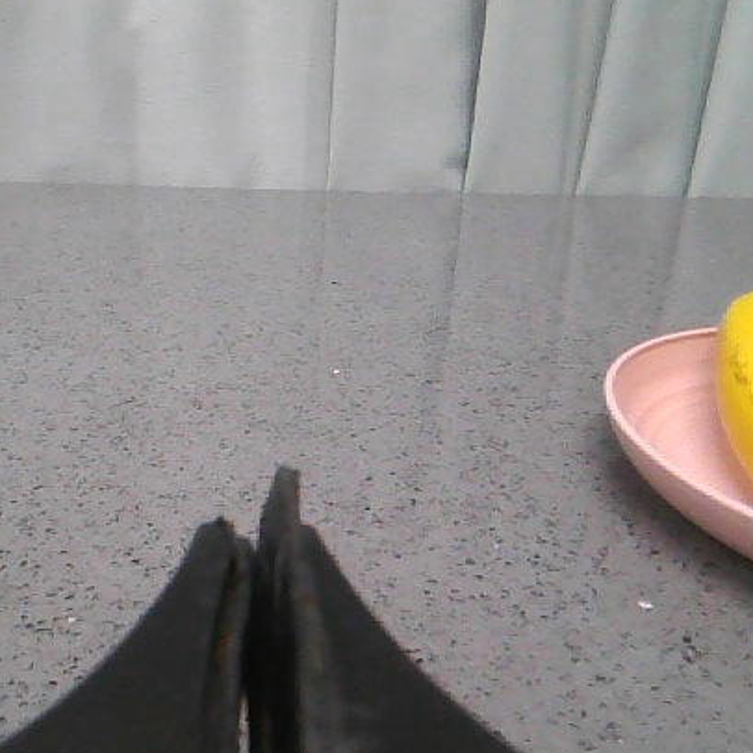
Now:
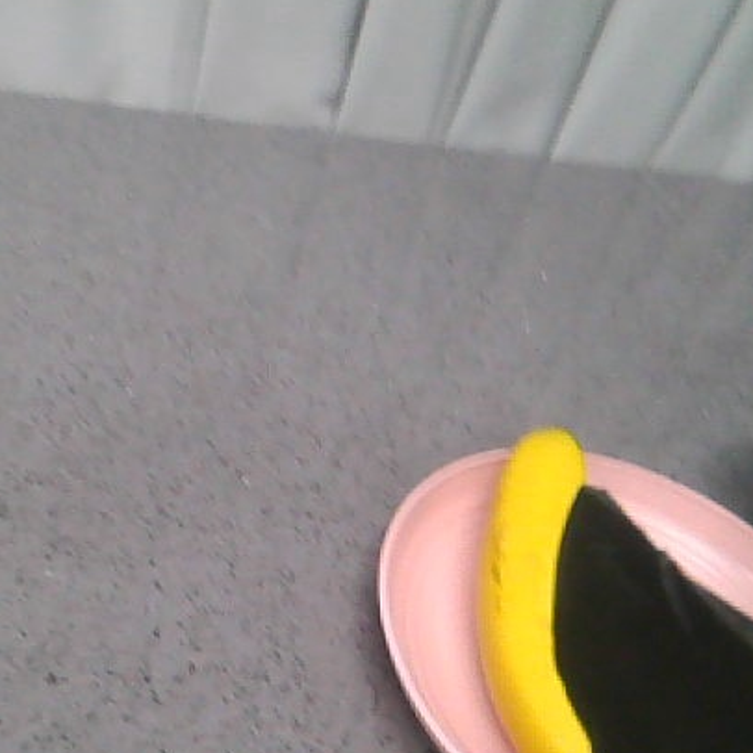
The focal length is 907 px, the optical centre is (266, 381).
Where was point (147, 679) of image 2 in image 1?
[367, 508]
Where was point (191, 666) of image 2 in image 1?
[412, 500]
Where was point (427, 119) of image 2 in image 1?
[556, 174]
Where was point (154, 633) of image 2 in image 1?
[367, 478]
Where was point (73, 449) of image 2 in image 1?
[257, 369]
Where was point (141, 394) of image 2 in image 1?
[317, 337]
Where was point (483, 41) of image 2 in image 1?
[601, 91]
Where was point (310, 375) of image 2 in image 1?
[486, 323]
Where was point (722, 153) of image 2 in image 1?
out of view
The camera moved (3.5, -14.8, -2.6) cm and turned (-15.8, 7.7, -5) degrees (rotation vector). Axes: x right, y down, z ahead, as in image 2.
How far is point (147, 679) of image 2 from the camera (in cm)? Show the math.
Match in image 1: (367, 508)
Lens distortion: small
Corrected for the turn = (367, 508) rotated by (15.8, -7.7, 5) degrees = (244, 259)
Shift in y = 259 − 679 = -420 px
Pixels from centre = 259 − 381 = -122 px
Depth = (focal length × move down − pixels from centre × move ahead) ÷ shift = (907 × (-14.8) − (-122) × (-2.6)) ÷ (-420) = (-13423.6 − 317.2) ÷ (-420) = -13740.8 ÷ (-420) = 32.7 cm
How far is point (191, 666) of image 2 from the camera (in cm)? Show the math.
Match in image 1: (412, 500)
Lens distortion: small
Corrected for the turn = (412, 500) rotated by (15.8, -7.7, 5) degrees = (288, 255)
Shift in y = 255 − 666 = -411 px
Pixels from centre = 255 − 381 = -126 px
Depth = (focal length × move down − pixels from centre × move ahead) ÷ shift = (907 × (-14.8) − (-126) × (-2.6)) ÷ (-411) = (-13423.6 − 327.6) ÷ (-411) = -13751.2 ÷ (-411) = 33.5 cm
